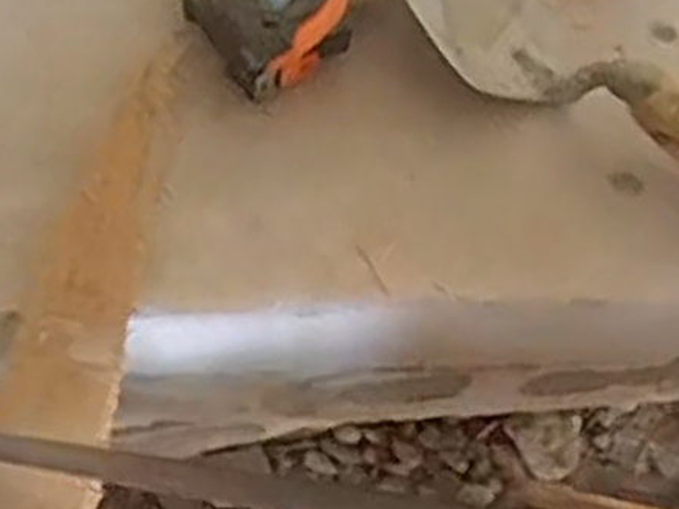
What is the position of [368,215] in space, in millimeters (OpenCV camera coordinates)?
(13, -17, 528)

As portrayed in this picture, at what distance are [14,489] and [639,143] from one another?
1.059 ft

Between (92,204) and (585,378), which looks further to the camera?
(585,378)

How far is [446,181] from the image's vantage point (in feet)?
1.774

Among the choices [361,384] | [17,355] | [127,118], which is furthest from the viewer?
[361,384]

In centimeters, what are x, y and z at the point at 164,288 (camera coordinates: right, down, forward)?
(-7.4, 1.4, 49.0)

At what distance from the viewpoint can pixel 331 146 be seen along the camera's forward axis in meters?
0.542

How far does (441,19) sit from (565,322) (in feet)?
0.492

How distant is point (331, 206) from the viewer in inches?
20.80

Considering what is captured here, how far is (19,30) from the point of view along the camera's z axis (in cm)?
53.4

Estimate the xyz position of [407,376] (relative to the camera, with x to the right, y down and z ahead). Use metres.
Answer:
(0.033, 0.060, 0.582)

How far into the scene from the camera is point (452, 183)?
54.2 centimetres

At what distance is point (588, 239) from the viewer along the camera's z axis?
54.9 centimetres

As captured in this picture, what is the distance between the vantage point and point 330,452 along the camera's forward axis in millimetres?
696

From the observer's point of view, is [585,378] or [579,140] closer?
[579,140]

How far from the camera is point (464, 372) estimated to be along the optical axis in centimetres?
58.6

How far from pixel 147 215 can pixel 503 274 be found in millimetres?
160

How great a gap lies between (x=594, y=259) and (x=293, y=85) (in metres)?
0.158

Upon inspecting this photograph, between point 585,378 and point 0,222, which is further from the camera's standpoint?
point 585,378

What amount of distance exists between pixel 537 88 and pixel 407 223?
0.321ft

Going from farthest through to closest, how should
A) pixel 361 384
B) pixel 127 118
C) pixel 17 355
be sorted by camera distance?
pixel 361 384 > pixel 127 118 > pixel 17 355

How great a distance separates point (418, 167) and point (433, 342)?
0.081 metres

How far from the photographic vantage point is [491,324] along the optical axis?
0.537 metres
